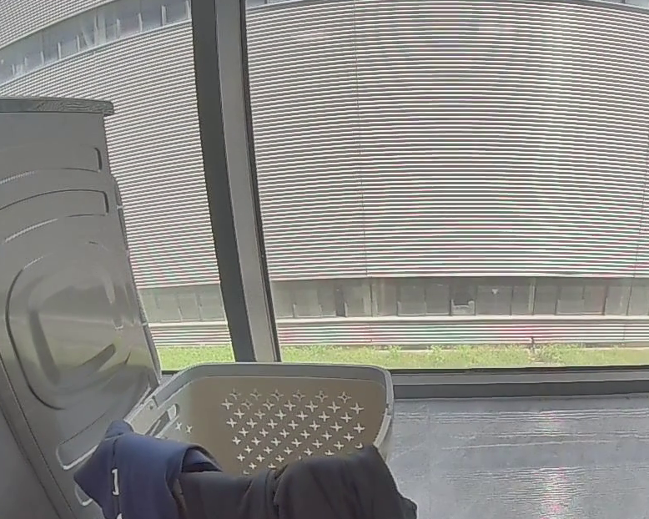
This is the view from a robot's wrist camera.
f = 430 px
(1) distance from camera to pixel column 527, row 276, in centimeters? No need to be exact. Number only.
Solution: 115
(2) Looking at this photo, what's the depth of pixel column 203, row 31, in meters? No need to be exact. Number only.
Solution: 1.01
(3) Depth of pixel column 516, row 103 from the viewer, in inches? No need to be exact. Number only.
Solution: 41
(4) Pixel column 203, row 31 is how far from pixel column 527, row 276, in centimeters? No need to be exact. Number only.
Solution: 105
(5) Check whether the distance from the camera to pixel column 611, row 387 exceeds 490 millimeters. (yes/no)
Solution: Yes.
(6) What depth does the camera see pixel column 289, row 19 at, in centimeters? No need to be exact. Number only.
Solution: 112
